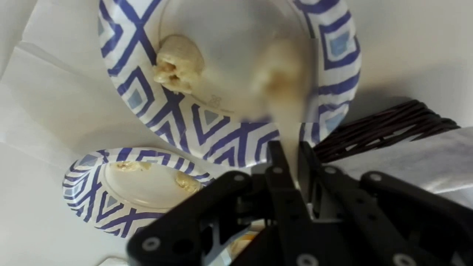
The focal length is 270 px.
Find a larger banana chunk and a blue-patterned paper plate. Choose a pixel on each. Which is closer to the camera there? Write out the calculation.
Larger banana chunk: pixel (178, 70), depth ≈ 17.9 cm
Blue-patterned paper plate: pixel (225, 141), depth ≈ 20.8 cm
Depths: 17.9 < 20.8
Closer to the camera: larger banana chunk
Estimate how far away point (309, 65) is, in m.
0.18
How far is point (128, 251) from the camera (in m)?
0.08
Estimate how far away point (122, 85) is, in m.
0.17
